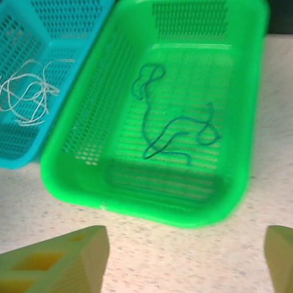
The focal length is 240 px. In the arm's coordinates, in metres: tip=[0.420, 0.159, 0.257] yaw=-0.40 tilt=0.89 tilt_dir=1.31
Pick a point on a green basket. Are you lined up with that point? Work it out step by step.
Green basket: at (248, 147)
Spot straight below the gripper: (219, 250)
Error right in the image ≈ 0.044 m
Error up in the image ≈ 0.103 m
Image right, in the arm's axes = (cos(yaw), sin(yaw)) = (cos(-0.40), sin(-0.40)) = (0.921, -0.389)
Image up, in the arm's axes = (-sin(yaw), cos(yaw)) = (0.389, 0.921)
Move = error right * image right + error up * image up = 0.044 * (0.921, -0.389) + 0.103 * (0.389, 0.921) = (0.081, 0.078) m
New position = tip + move = (0.420, 0.159) + (0.081, 0.078) = (0.501, 0.237) m
Length of the move = sqrt(0.081^2 + 0.078^2) = 0.112 m
Lined up (within 0.02 m)? 0.112 >= 0.02, so no
